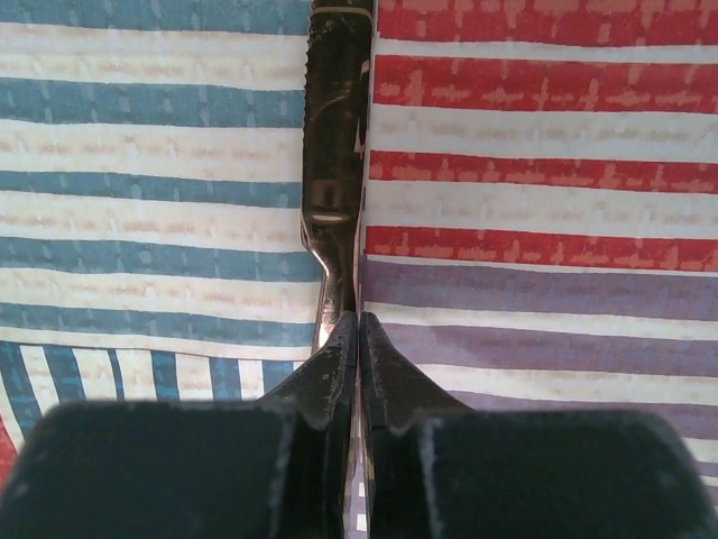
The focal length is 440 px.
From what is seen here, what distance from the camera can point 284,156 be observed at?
0.457ft

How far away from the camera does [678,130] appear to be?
12.9 cm

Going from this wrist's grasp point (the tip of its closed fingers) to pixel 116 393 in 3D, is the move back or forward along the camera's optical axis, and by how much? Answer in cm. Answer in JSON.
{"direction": "forward", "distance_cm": 2.8}

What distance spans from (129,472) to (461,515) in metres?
0.023

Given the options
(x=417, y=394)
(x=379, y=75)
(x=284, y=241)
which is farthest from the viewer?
(x=284, y=241)

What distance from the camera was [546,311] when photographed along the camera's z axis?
6.01 inches

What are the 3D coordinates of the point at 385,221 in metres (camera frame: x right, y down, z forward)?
(0.008, -0.016, 0.145)

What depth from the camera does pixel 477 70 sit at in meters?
0.127

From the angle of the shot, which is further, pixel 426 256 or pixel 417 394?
pixel 426 256

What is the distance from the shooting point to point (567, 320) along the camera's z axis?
153mm

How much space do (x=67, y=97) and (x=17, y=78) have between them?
16 millimetres

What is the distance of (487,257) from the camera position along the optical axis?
0.483ft

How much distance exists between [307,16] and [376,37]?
2.0cm

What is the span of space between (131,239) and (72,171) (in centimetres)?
2.9

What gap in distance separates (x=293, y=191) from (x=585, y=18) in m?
0.098

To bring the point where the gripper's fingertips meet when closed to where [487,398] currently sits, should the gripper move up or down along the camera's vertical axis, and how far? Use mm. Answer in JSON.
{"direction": "down", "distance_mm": 32}

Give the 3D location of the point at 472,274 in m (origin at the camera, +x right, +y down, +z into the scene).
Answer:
(0.038, 0.002, 0.149)

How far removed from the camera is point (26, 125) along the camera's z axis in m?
0.141

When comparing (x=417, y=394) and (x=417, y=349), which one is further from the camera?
(x=417, y=349)

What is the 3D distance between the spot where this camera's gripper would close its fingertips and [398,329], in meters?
0.018

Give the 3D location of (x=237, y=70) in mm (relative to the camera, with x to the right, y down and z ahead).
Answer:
(-38, -60, 131)

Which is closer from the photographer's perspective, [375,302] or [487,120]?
[487,120]

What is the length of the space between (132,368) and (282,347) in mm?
63

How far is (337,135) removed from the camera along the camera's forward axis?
133mm

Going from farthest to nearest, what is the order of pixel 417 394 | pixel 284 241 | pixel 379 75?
pixel 284 241 > pixel 379 75 > pixel 417 394

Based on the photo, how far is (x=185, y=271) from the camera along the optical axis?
156mm

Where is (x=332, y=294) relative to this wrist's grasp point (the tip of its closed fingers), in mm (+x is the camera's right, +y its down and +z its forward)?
(-8, -8, 2)
